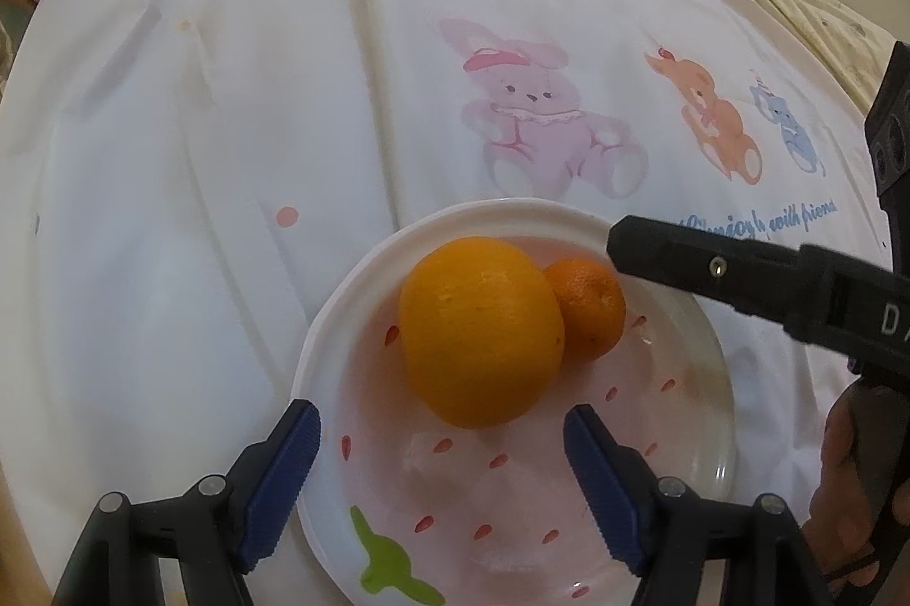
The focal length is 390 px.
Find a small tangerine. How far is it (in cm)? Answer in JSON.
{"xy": [586, 305], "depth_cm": 14.4}
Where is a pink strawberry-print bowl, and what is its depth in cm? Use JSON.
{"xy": [325, 344], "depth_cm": 13.3}
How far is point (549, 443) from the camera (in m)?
0.16
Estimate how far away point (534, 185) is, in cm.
18.8
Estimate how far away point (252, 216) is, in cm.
15.2
